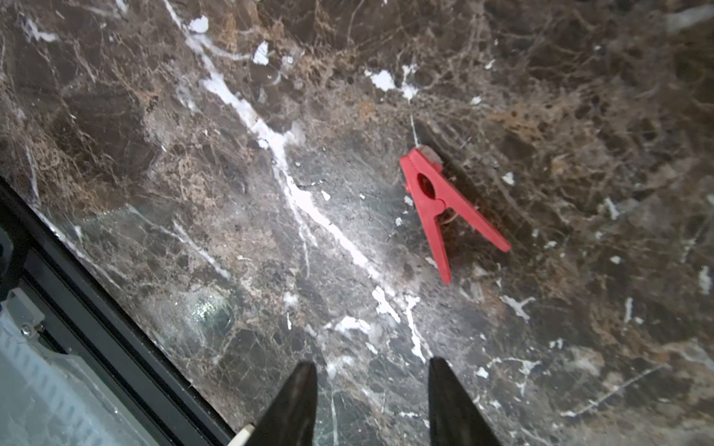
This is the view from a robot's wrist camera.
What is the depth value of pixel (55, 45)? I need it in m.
0.183 meters.
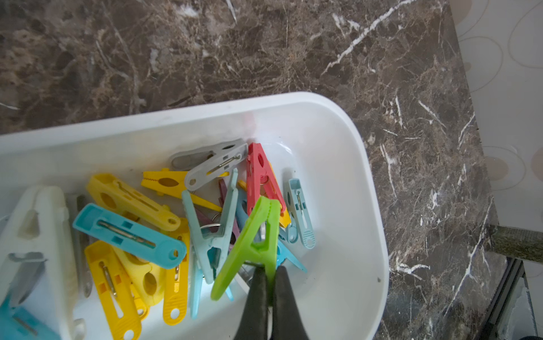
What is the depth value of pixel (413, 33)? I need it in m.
0.286 meters.
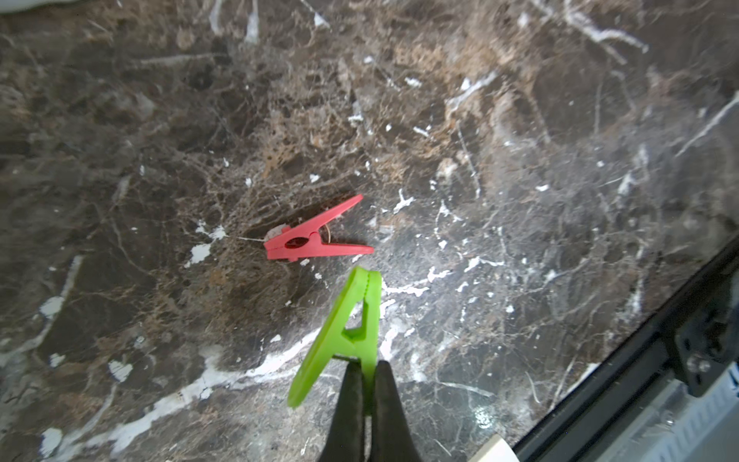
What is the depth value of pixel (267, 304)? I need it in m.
0.139 meters.
